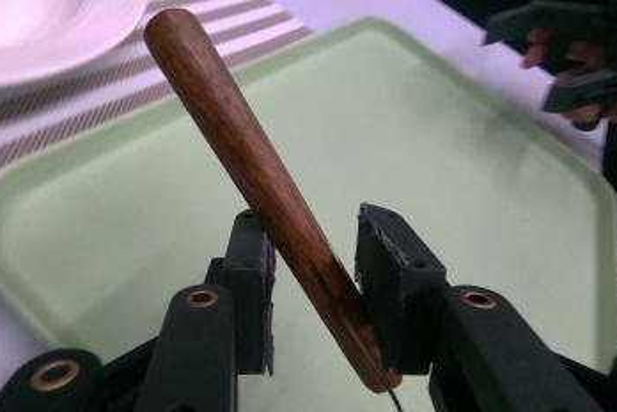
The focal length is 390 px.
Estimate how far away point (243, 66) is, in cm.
23.7
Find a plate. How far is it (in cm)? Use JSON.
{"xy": [9, 52], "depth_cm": 15.9}
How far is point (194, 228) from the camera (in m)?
0.171
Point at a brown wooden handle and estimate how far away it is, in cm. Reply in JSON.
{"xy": [187, 57], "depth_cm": 7.8}
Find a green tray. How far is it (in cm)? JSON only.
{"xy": [100, 219], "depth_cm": 15.7}
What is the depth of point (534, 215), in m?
0.281
